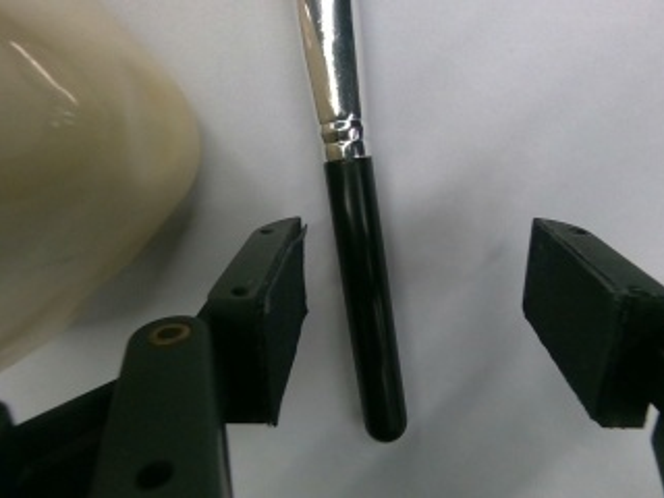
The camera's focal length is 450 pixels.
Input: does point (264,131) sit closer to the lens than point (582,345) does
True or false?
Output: False
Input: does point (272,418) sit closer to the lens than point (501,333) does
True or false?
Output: True
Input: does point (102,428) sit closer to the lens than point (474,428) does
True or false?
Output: True
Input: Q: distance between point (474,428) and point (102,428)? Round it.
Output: Somewhere around 10 centimetres.
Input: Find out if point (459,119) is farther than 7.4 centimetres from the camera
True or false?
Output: True
